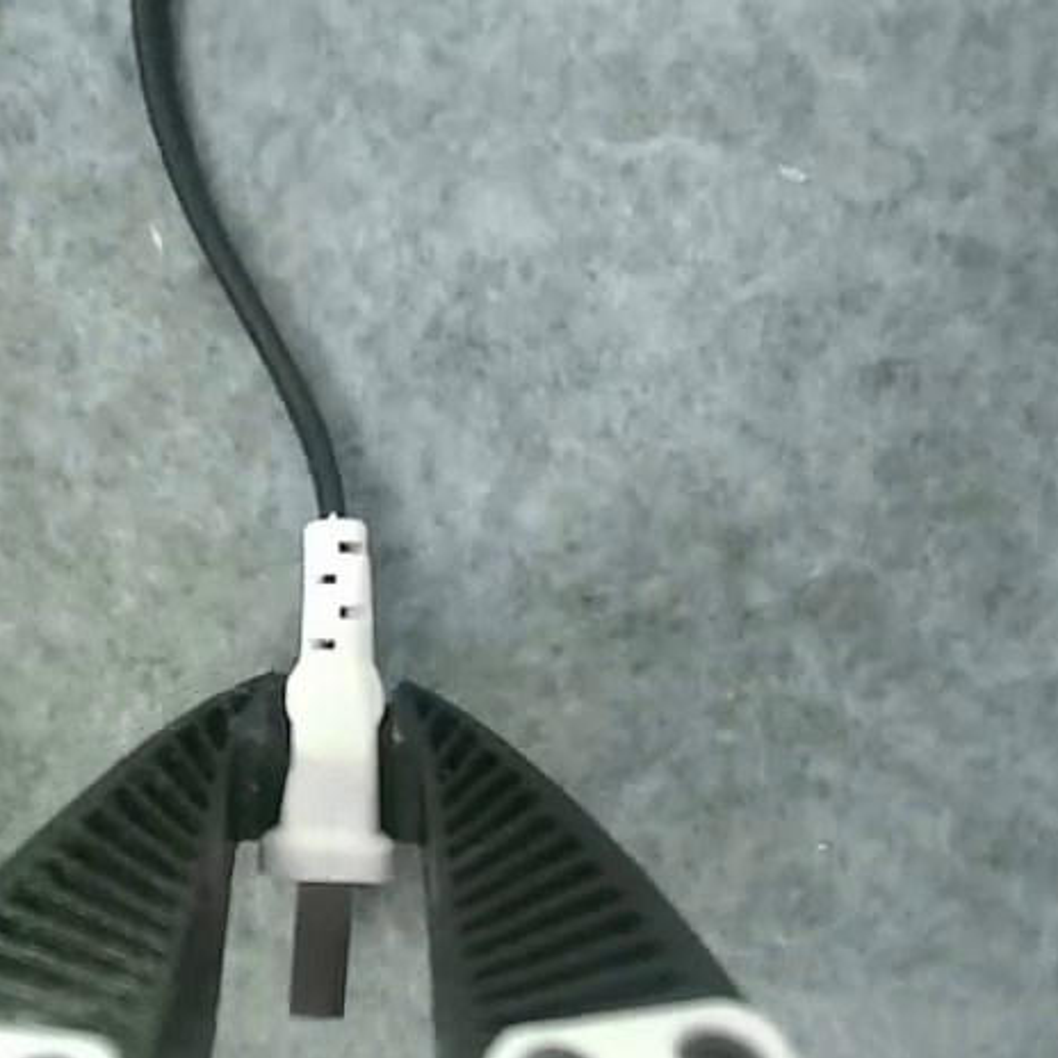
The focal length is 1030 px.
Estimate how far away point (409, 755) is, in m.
0.116
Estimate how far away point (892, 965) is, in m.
0.129
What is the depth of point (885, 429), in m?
0.128
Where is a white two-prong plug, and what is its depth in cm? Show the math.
Location: (327, 837)
Endpoints: (327, 518), (327, 881)
Size in pixels = 881 - 518 = 363 px
Real size ~ 4.2 cm
Depth = focal length * real size / size in pixels = 1030 * 4.2 / 363 = 11.9 cm
